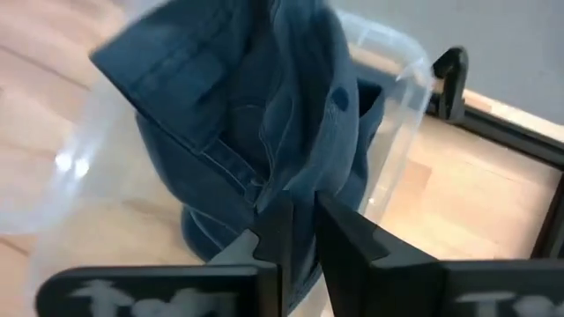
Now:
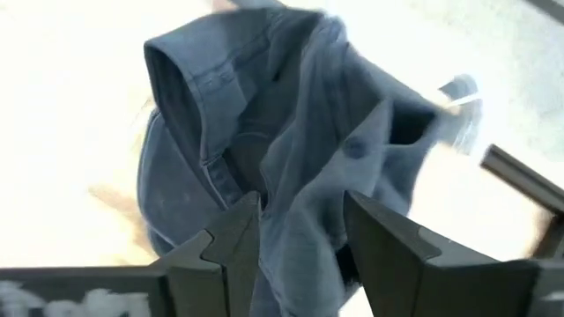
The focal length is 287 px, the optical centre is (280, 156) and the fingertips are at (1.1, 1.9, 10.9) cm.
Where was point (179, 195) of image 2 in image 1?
[197, 179]
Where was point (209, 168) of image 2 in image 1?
[208, 152]
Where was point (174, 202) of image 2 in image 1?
[196, 184]
